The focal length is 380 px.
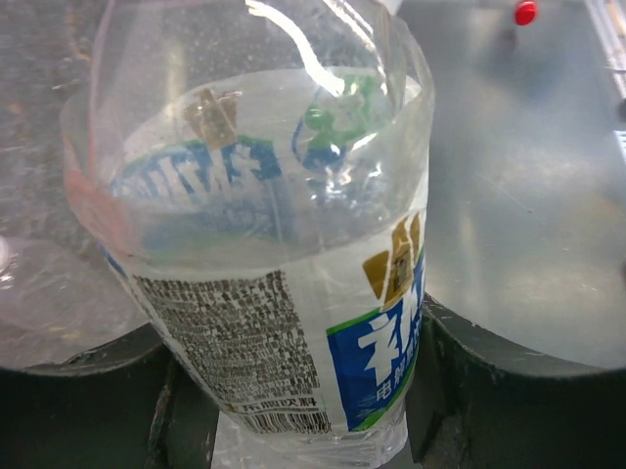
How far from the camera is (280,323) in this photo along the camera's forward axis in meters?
0.064

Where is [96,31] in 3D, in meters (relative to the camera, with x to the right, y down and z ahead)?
(-0.317, -0.291, 0.540)

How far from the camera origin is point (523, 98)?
57.7cm

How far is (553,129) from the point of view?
1.842ft

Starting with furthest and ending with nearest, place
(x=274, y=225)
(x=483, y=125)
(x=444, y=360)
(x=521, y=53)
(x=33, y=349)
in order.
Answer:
1. (x=521, y=53)
2. (x=483, y=125)
3. (x=33, y=349)
4. (x=444, y=360)
5. (x=274, y=225)

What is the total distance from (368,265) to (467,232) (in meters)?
0.460

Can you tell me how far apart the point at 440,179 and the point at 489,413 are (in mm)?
475

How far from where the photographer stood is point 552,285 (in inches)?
18.45

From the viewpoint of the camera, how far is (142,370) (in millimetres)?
72

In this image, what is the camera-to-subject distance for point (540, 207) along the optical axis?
1.668 feet

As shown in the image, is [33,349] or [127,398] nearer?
[127,398]

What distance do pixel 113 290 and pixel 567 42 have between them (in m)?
0.781

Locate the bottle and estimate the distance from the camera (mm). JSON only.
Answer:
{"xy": [273, 294], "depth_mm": 61}

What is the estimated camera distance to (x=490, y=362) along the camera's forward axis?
0.224 ft

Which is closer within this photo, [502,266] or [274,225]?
[274,225]

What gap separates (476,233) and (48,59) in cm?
61.6

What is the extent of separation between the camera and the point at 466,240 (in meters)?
0.479

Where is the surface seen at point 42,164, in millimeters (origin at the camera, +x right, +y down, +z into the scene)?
(-335, -86, 459)
